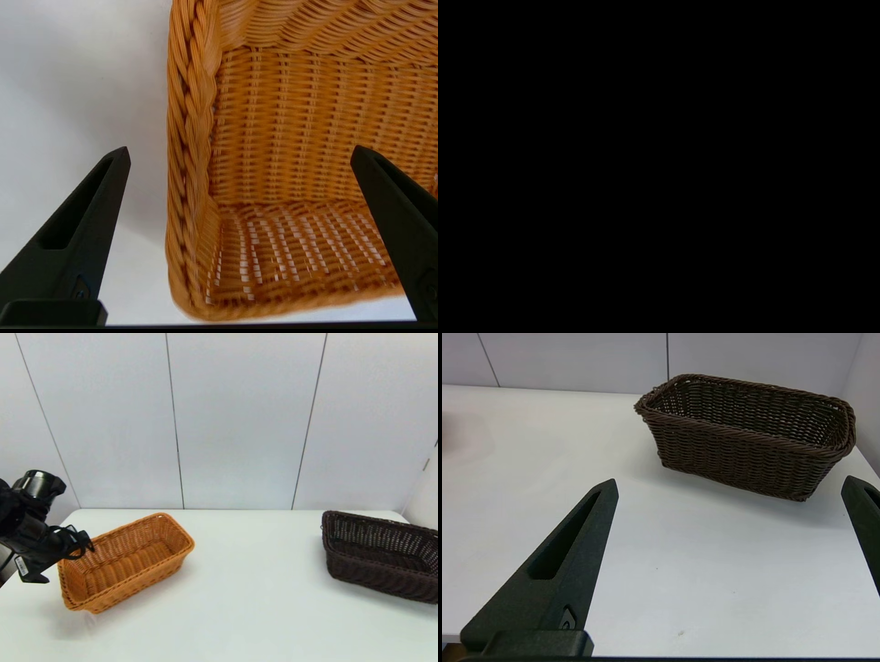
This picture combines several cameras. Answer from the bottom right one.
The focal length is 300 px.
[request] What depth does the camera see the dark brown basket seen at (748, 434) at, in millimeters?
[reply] 347 millimeters.
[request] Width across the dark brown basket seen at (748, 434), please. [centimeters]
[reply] 26.3 centimeters.
